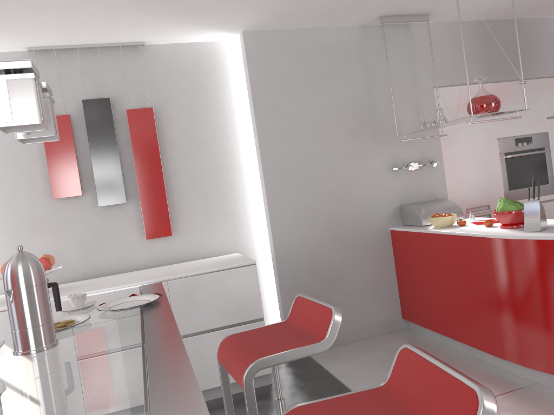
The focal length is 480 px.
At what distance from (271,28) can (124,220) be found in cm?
189

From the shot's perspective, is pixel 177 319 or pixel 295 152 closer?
pixel 177 319

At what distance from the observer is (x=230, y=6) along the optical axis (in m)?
3.22

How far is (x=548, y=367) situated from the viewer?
2692 millimetres

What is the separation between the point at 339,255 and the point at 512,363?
1.48 meters

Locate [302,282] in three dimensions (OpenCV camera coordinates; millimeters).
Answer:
(207, 603, 3864)

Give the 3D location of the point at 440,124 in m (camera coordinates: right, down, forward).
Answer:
(1.14, -0.58, 3.34)

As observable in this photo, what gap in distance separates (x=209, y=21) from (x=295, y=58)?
0.77 metres

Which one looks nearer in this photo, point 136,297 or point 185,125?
point 136,297

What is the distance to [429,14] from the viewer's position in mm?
3985

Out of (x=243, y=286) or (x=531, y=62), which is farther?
(x=531, y=62)

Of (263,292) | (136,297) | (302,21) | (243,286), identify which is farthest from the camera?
(263,292)

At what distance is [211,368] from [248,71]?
7.29 feet

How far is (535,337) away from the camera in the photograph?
2.73 m

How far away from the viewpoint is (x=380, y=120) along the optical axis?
160 inches

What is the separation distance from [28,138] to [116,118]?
2.35 m

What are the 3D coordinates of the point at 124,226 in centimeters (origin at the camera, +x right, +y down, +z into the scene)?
(-117, 15, 368)

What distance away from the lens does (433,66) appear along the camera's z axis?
4.22 meters

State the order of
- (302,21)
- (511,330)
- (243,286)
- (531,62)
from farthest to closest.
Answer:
1. (531,62)
2. (302,21)
3. (243,286)
4. (511,330)

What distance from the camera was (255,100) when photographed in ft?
12.3

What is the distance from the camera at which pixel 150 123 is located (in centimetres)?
368

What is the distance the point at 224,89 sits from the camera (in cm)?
390

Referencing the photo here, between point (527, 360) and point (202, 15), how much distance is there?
302cm
